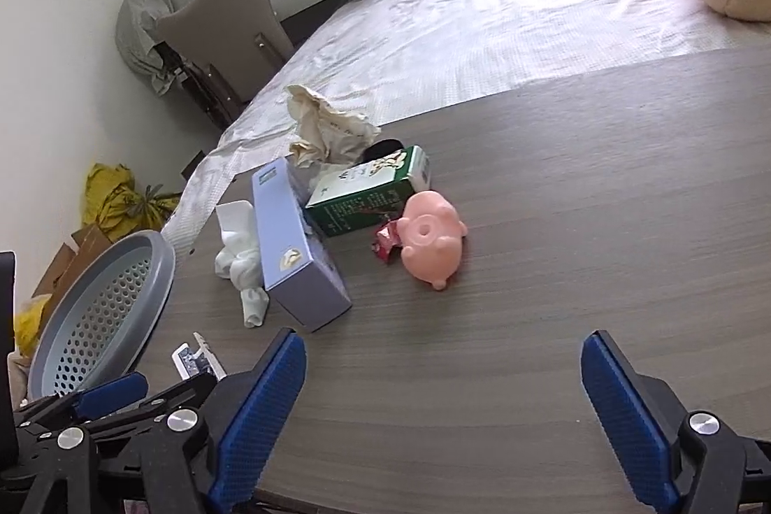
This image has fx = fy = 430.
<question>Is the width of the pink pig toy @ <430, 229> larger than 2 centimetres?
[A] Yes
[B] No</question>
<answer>A</answer>
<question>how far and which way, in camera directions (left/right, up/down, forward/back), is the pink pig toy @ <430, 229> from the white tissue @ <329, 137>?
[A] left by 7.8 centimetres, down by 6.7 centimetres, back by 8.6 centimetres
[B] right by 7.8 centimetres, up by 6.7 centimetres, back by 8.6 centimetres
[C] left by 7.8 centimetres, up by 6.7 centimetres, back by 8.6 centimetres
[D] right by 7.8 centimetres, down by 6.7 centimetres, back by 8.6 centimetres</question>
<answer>D</answer>
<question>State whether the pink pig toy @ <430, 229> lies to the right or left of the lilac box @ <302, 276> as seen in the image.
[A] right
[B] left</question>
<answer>A</answer>
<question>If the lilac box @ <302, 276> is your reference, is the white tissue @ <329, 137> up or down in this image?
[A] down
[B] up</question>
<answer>B</answer>
